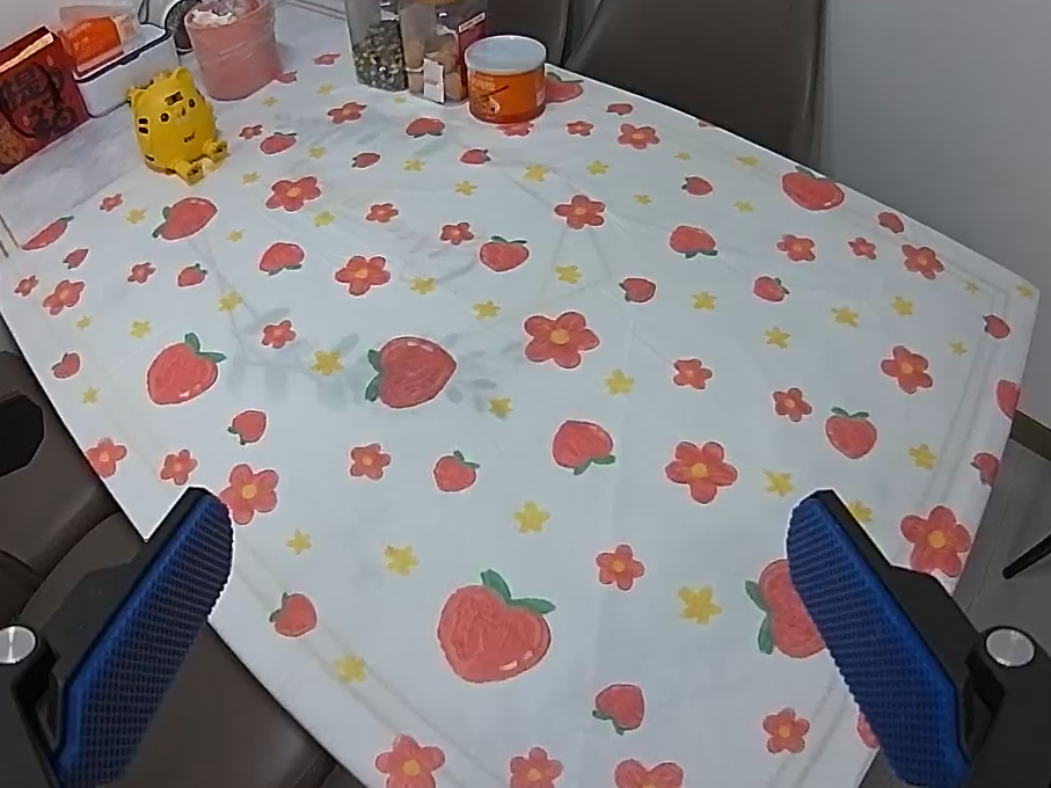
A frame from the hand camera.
Nearer to camera: the strawberry-and-flower cloth, or the red box? Answer: strawberry-and-flower cloth
How wide is the orange can where the fingers would close on it in m? Number only. Answer: 0.092
Next, the distance between the red box @ (23, 99) and the orange can @ (506, 67). Give it in m. Number only. Answer: 0.728
